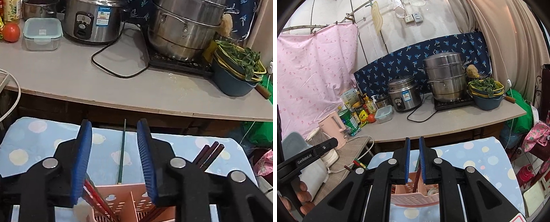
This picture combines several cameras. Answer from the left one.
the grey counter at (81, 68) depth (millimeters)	639
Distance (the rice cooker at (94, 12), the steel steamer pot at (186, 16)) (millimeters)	332
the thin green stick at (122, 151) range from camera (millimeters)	494
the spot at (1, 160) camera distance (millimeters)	379
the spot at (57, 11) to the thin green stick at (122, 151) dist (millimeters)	769
